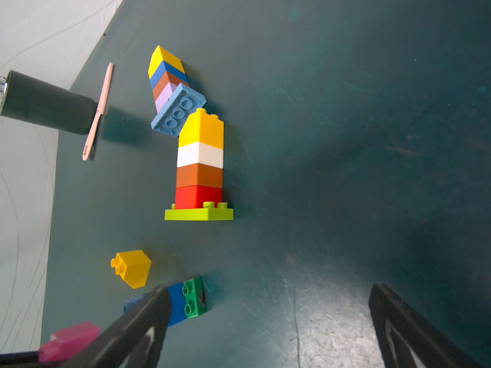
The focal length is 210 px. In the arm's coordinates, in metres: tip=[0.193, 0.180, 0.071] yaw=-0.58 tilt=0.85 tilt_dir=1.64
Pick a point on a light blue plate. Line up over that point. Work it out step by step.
Light blue plate: at (178, 110)
Spot straight below the gripper: (317, 272)
Gap right in the image ~ -0.159 m
Gap up in the image ~ 0.154 m
Image right, in the arm's axes = (cos(yaw), sin(yaw)) = (cos(-0.58), sin(-0.58)) = (0.836, -0.548)
Image up, in the arm's axes = (-sin(yaw), cos(yaw)) = (0.548, 0.836)
Move = gap right * image right + gap up * image up = -0.159 * (0.836, -0.548) + 0.154 * (0.548, 0.836) = (-0.049, 0.216) m
Target = tip + move = (0.193, 0.180) + (-0.049, 0.216) = (0.144, 0.396) m
Length of the move = sqrt((-0.049)**2 + 0.216**2) = 0.221 m
Lined up before moving (within 0.02 m)? 0.221 >= 0.02, so no
